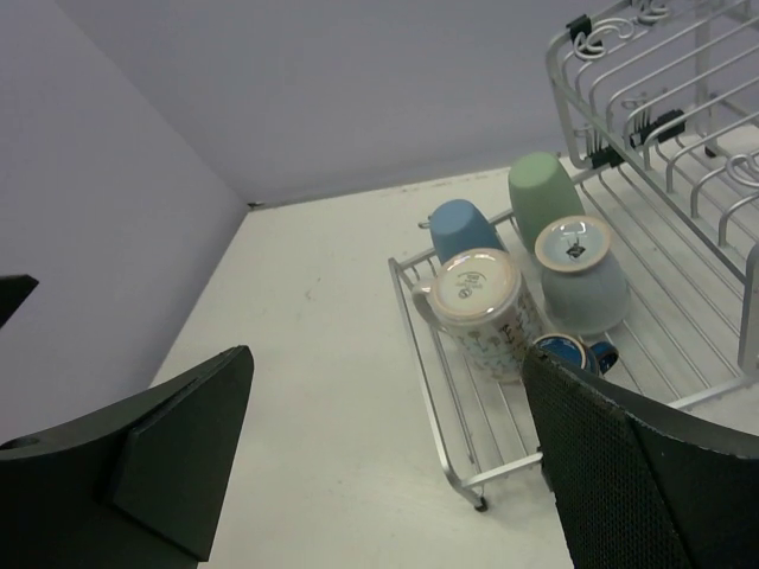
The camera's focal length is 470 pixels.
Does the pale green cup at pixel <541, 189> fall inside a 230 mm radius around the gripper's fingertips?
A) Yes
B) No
B
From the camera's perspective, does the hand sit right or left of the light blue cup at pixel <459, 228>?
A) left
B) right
A
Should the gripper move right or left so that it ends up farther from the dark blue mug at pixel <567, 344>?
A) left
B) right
A
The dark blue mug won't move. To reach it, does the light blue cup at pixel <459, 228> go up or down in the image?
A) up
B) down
B
